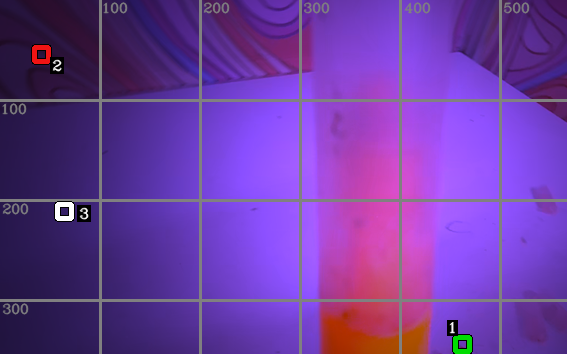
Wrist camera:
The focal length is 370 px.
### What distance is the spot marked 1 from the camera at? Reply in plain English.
The estimated depth of the spot marked 1 from the camera is 27.2 centimetres.

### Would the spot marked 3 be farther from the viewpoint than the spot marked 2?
No

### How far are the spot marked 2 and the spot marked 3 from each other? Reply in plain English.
The distance from the spot marked 2 to the spot marked 3 is 20.3 centimetres.

